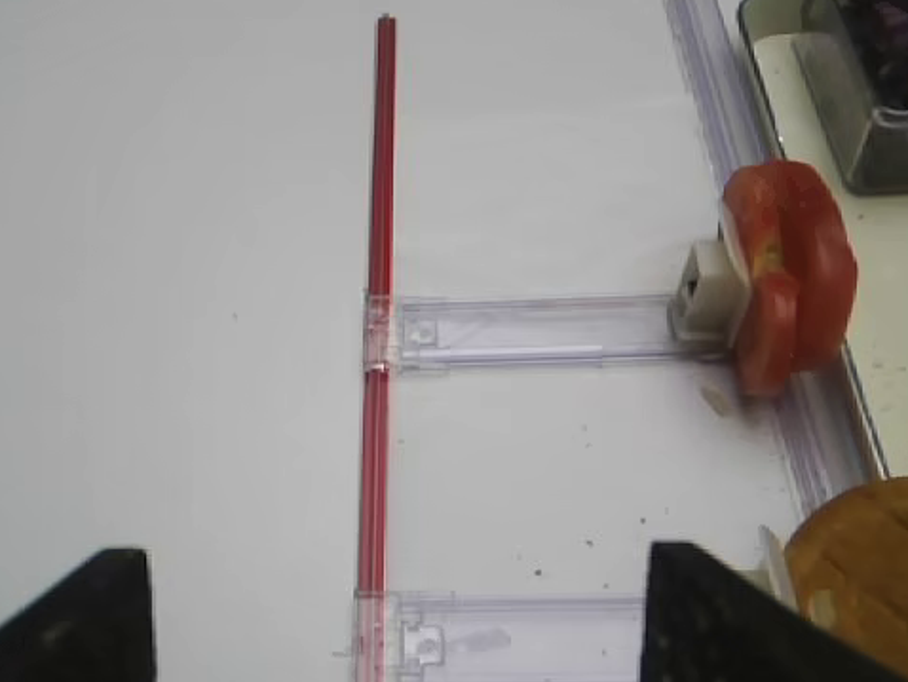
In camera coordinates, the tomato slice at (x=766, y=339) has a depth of 33.9cm.
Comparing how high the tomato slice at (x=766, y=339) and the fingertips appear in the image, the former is higher.
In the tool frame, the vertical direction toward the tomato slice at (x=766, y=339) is down.
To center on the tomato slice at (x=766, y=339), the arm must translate right.
